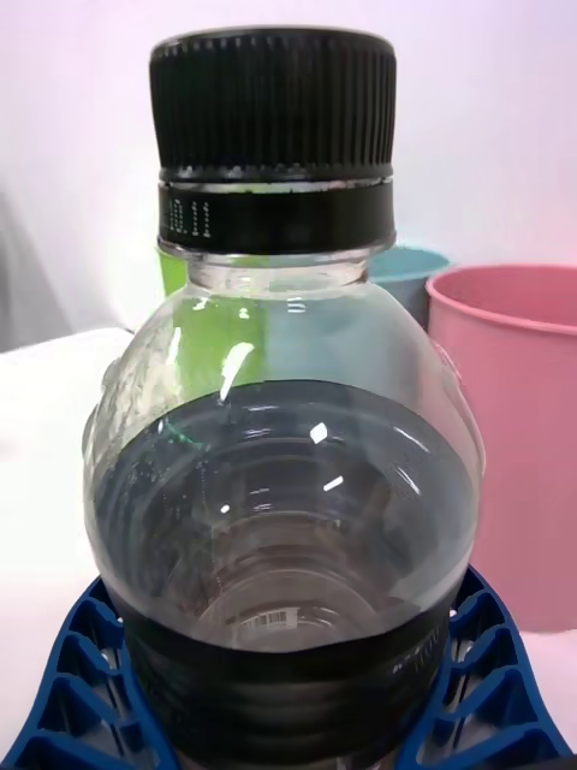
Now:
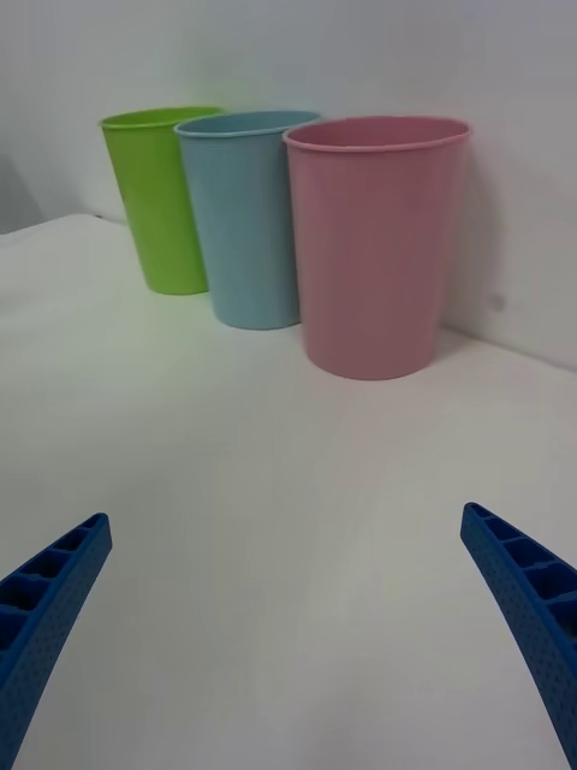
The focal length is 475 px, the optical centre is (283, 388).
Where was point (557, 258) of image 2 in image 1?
out of view
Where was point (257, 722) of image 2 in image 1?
out of view
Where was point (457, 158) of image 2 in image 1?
out of view
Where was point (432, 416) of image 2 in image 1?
out of view
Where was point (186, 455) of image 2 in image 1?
out of view
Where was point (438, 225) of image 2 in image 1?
out of view
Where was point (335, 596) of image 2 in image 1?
out of view
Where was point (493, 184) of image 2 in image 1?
out of view
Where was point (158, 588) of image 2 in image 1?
out of view
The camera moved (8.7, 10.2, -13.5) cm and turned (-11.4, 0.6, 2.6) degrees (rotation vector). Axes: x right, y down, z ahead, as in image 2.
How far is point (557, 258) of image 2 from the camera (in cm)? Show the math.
Same point in image 1: out of view, so can't triangulate
Depth ≈ 43.9 cm
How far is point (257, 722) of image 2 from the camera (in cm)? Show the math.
Same point in image 1: out of view, so can't triangulate
Depth ≈ 25.0 cm
